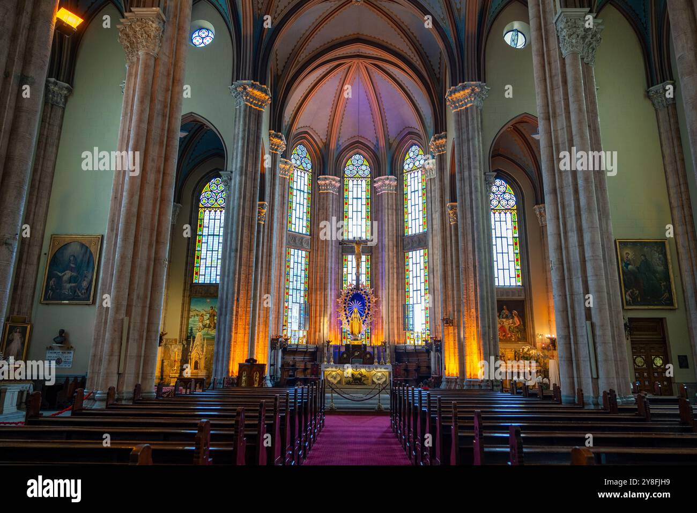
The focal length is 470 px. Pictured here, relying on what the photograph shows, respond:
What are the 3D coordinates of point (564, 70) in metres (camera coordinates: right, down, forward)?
(4.95, -4.28, 10.82)

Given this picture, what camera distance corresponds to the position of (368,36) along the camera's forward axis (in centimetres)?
2673

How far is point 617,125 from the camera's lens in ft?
54.5

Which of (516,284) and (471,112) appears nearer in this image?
(471,112)

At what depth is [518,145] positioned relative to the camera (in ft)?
86.0

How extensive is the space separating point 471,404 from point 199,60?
18487 millimetres

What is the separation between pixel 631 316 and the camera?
51.6ft

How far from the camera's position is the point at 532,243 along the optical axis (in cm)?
2744

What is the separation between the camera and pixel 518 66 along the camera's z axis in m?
19.9

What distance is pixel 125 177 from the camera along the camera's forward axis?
10461 millimetres

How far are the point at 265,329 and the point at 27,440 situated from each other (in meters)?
18.9

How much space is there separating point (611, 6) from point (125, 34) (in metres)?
16.6

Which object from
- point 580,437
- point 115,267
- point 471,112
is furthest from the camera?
point 471,112

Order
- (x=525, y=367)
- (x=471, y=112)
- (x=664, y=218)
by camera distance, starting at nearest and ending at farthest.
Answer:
(x=664, y=218), (x=471, y=112), (x=525, y=367)

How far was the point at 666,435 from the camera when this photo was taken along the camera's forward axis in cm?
443

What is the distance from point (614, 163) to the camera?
1642cm

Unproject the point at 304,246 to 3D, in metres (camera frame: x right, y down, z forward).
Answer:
(-2.95, -0.70, 31.47)

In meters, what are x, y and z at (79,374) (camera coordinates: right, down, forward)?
(-8.80, 3.84, 15.40)

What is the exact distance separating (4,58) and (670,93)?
18833mm

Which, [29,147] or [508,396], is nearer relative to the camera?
[29,147]

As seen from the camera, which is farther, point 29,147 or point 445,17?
point 445,17

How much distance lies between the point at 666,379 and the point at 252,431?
50.6ft

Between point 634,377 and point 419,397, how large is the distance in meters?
11.5
